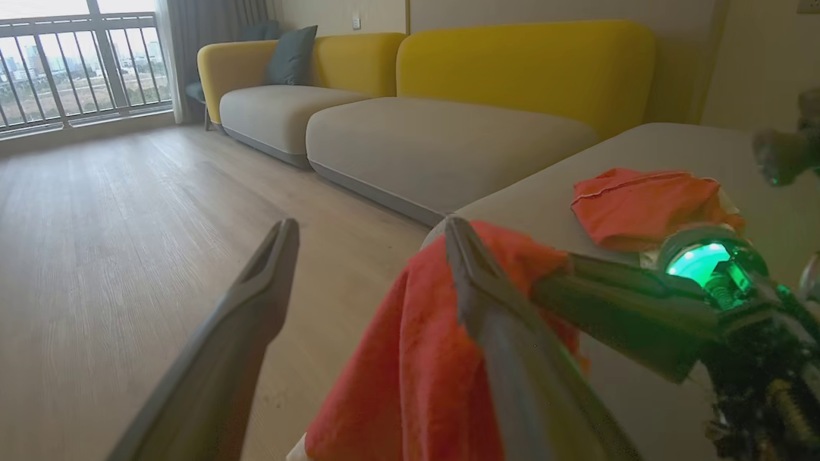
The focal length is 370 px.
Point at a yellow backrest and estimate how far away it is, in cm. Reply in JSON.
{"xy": [569, 69], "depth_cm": 131.8}
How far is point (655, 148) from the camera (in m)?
0.927
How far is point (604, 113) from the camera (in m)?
1.267
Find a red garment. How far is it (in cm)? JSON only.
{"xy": [633, 205], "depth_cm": 50.1}
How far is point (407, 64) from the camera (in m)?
1.955
